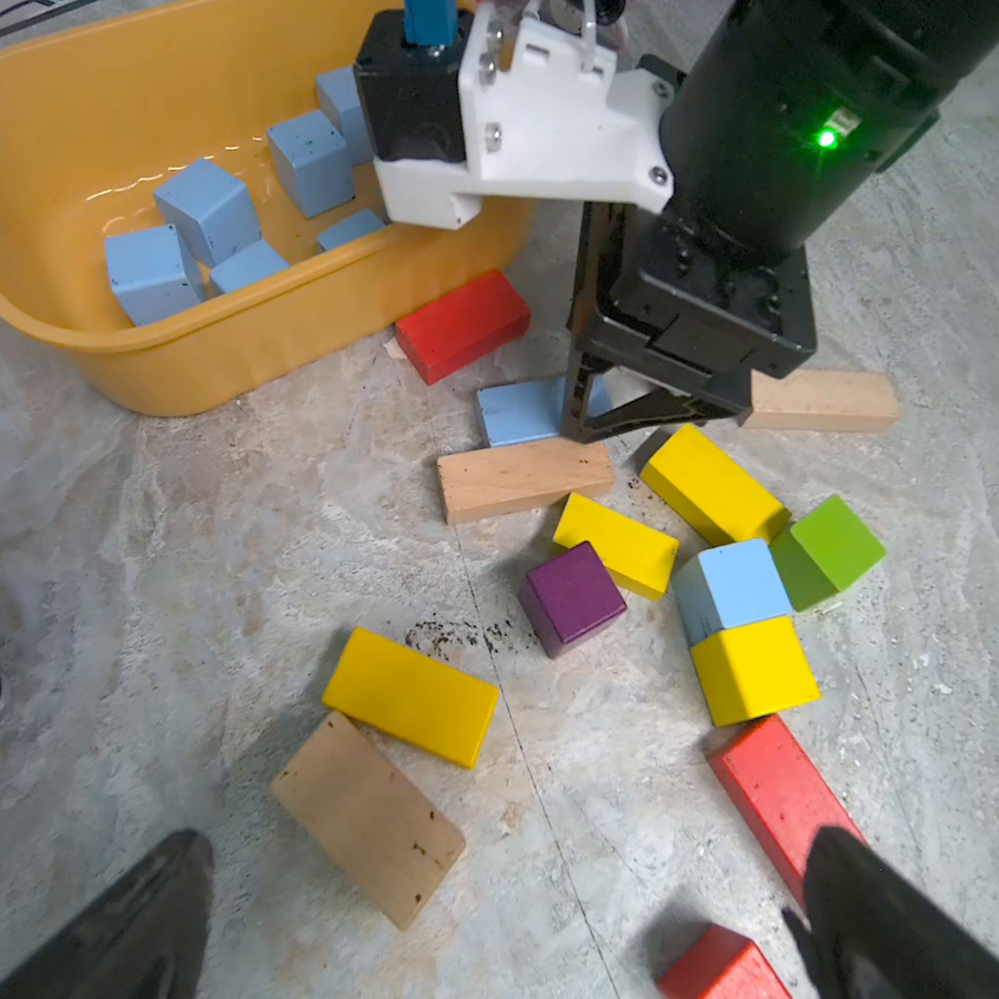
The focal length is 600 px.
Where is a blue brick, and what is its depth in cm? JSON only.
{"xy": [727, 585], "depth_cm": 22.9}
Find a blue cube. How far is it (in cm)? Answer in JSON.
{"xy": [154, 271], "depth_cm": 25.6}
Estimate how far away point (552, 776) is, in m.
0.23
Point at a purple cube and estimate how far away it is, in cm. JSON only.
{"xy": [573, 600], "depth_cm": 22.2}
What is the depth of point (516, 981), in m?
0.20
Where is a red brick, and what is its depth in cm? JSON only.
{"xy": [479, 316], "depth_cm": 28.8}
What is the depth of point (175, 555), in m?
0.24
